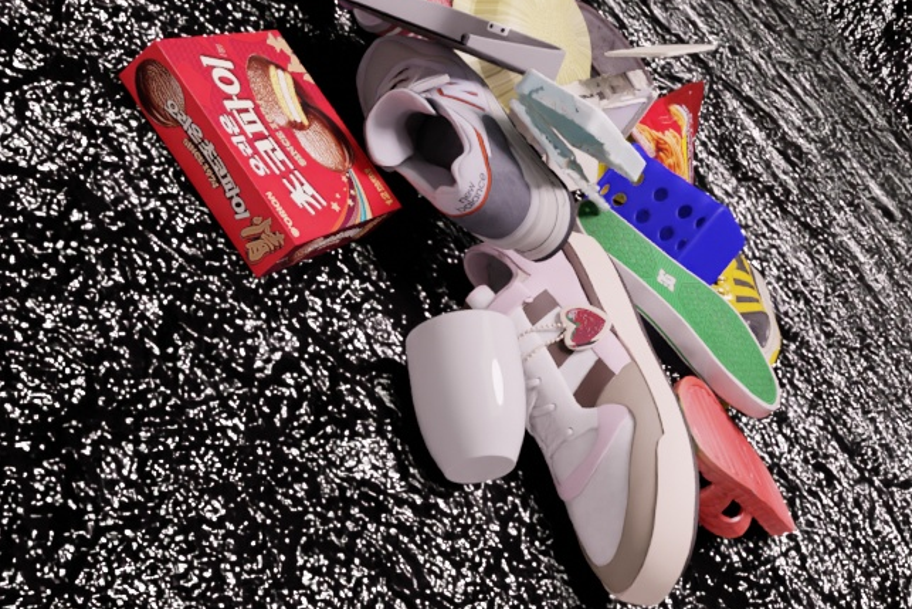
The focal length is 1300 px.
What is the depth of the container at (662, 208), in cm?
115.7
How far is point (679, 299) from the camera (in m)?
1.031
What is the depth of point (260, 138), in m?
0.823
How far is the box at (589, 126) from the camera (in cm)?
111.0
